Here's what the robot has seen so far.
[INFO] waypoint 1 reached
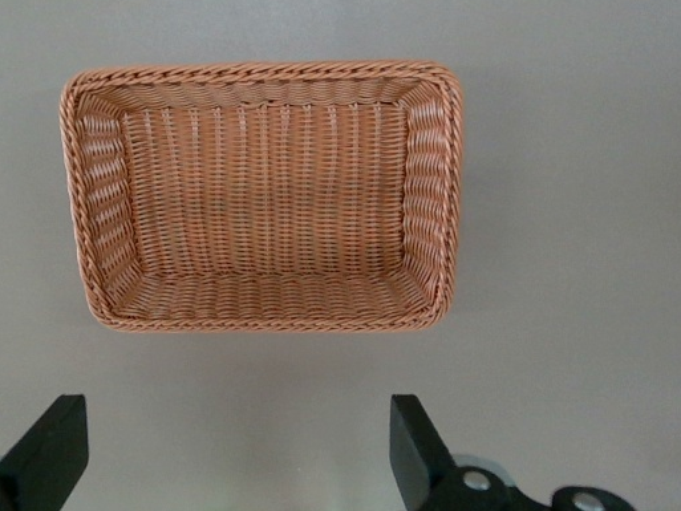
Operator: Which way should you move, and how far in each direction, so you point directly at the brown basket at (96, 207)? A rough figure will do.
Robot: Left by 15 centimeters and up by 4 centimeters
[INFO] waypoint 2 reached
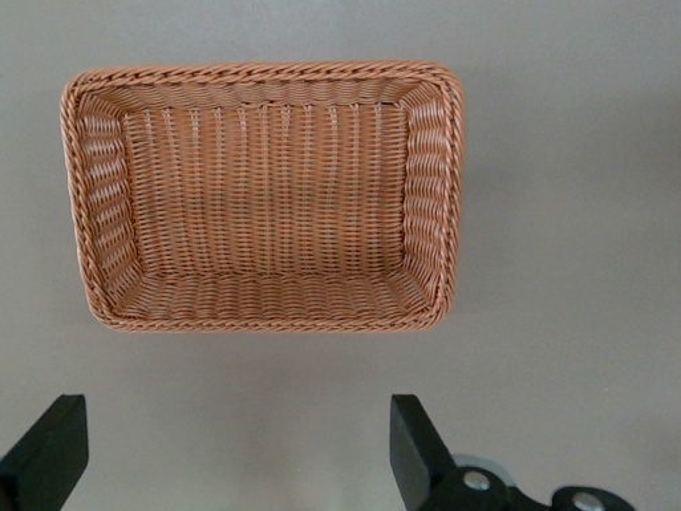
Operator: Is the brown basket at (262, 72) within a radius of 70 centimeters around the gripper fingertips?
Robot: Yes
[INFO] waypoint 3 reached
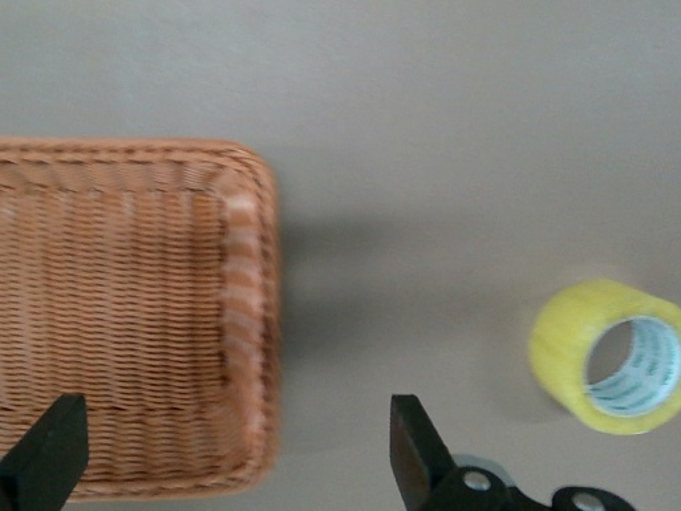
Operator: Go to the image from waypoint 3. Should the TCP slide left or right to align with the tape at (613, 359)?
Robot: Right
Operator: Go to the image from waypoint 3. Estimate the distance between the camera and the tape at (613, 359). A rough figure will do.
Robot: 43 centimeters
